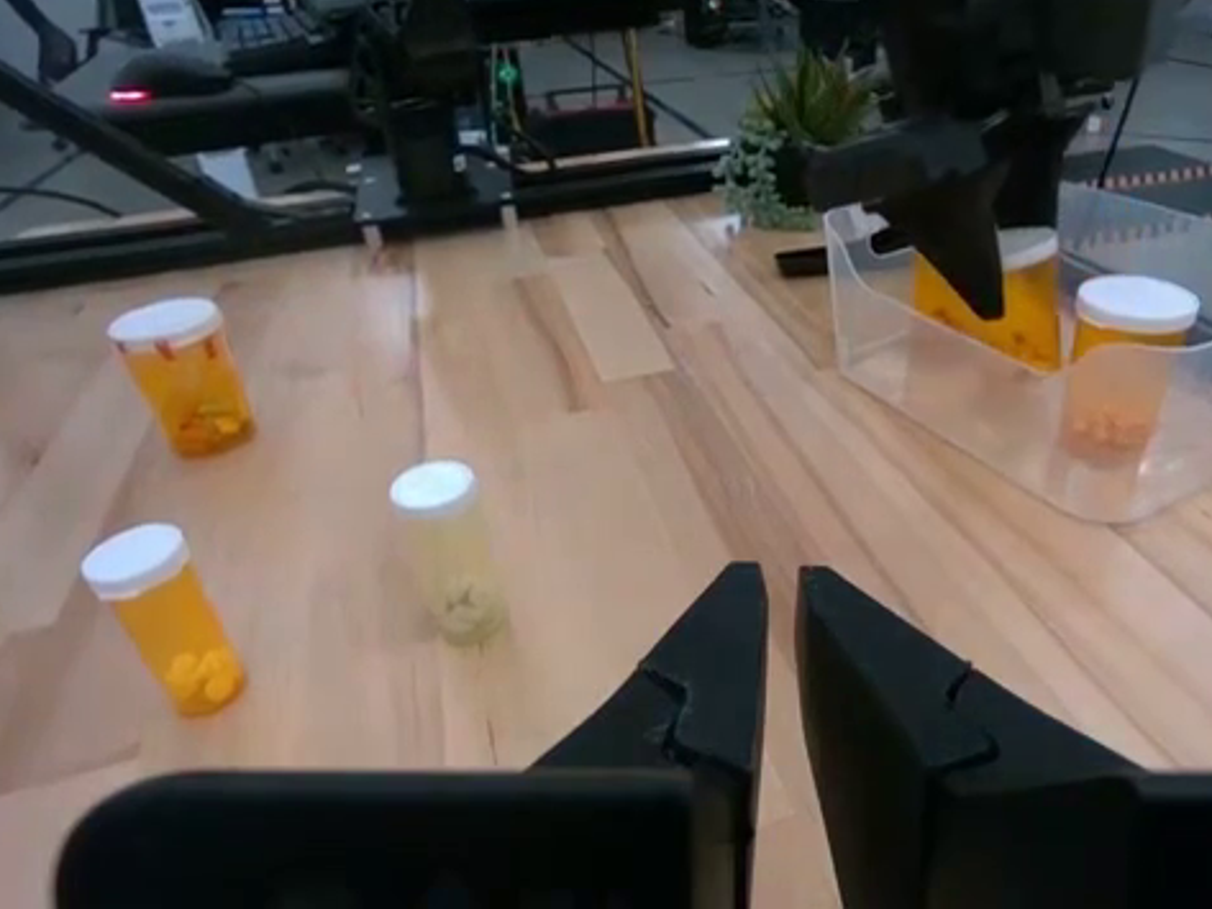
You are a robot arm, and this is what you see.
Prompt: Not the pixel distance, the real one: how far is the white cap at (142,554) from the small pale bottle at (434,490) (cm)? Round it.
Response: I get 9 centimetres.

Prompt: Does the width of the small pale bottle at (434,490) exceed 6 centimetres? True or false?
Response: false

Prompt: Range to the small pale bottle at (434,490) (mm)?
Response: Roughly 270 millimetres.

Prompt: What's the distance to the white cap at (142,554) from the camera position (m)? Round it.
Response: I'd say 0.25 metres.

